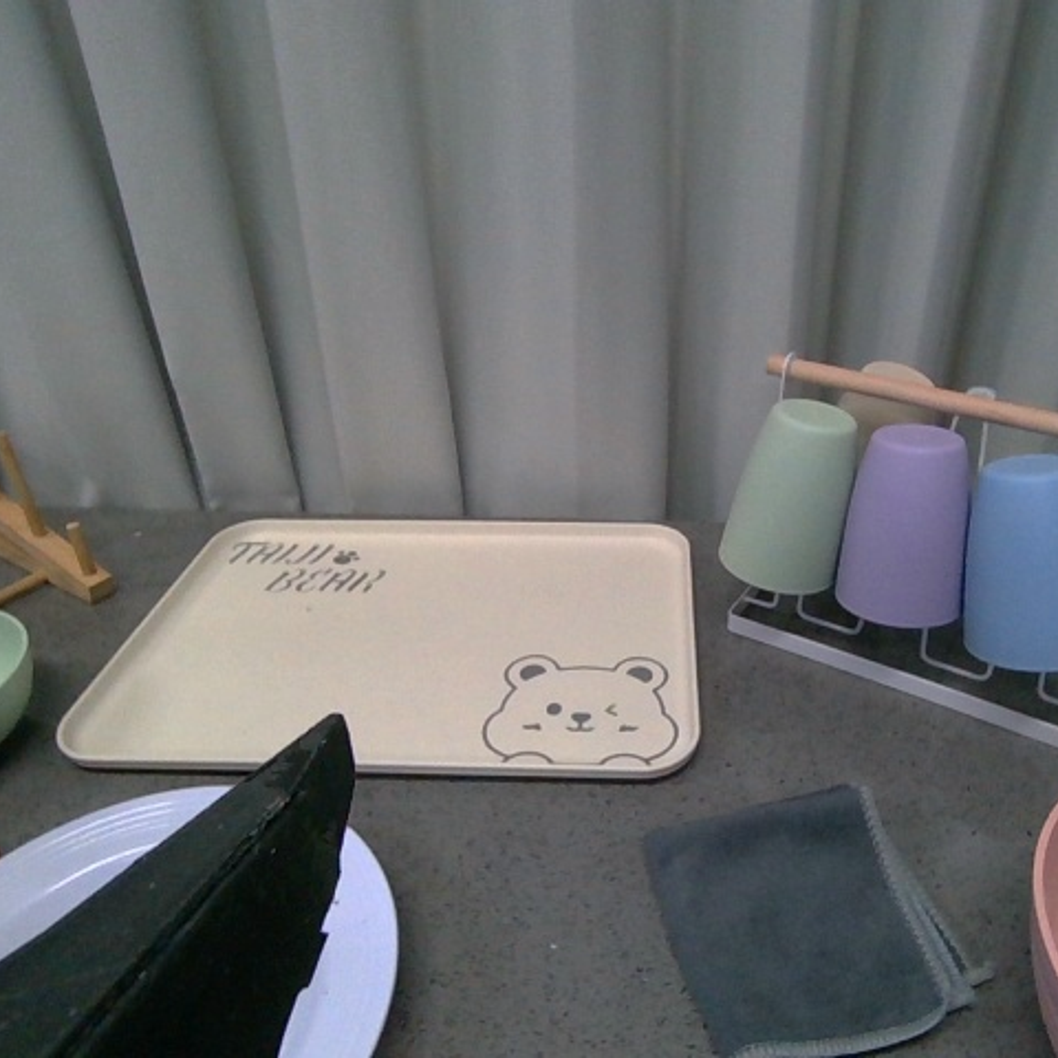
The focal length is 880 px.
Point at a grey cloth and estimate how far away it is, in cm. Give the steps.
Position in the image: (814, 953)
Edge pixels: (678, 961), (926, 899)
Span in pixels = √((926 − 678)² + (961 − 899)²) = 256 px
Physical span ≈ 12.1 cm
Distance from the camera = focal length × physical span ÷ span in pixels = 880 × 12.1 ÷ 256 = 41.6 cm
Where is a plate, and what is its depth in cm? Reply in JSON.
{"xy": [31, 887], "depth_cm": 40.1}
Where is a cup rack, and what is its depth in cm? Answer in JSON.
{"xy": [922, 662], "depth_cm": 56.3}
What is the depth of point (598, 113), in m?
0.584
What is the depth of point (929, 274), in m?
0.647
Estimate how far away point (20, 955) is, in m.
0.063
